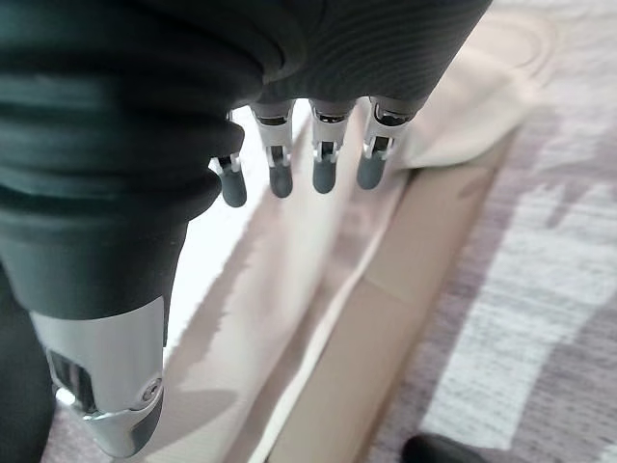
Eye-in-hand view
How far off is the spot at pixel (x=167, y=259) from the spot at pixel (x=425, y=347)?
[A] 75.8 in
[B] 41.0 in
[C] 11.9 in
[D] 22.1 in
[D] 22.1 in
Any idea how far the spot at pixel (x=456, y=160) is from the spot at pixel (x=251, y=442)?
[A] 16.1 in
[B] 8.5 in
[A] 16.1 in
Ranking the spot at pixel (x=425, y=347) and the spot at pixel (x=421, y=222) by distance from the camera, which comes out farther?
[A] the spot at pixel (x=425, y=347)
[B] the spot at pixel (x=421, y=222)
[A] the spot at pixel (x=425, y=347)
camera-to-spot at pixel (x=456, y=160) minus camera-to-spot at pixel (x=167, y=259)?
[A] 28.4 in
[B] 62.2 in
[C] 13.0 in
[C] 13.0 in
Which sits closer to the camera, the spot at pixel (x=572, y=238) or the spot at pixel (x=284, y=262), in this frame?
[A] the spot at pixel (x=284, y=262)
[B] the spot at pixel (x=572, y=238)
[A] the spot at pixel (x=284, y=262)
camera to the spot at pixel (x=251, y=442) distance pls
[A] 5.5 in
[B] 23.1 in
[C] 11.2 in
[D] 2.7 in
[C] 11.2 in
